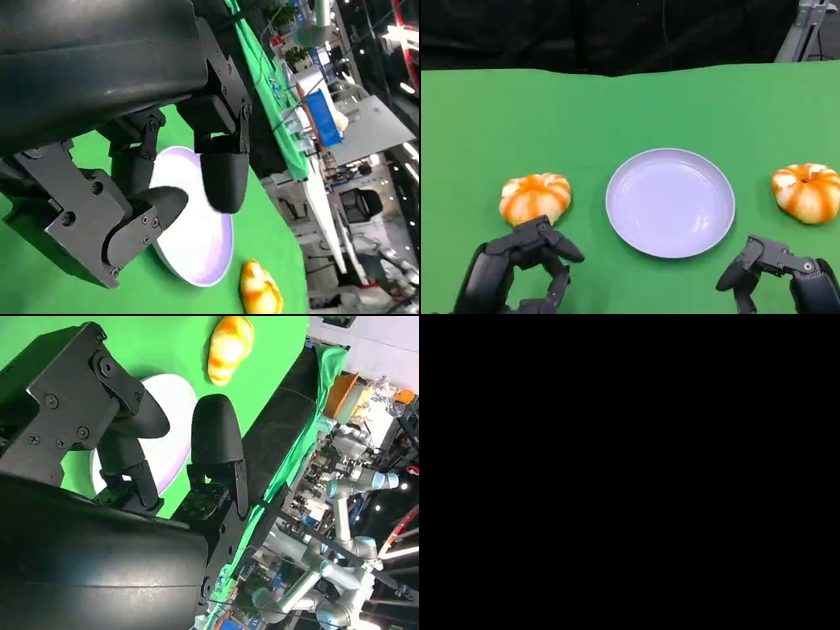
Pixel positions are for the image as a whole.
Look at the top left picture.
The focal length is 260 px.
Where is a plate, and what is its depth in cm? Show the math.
Location: (196, 242)
Endpoints: (187, 148), (196, 286)
Size in pixels = √((196 - 187)² + (286 - 148)²) = 138 px
Physical size ≈ 19.8 cm
Distance from the camera = focal length × physical size / size in pixels = 260 × 19.8 / 138 = 37.3 cm
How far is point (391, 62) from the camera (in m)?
4.377
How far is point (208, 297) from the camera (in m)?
0.349
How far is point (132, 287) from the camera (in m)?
0.250
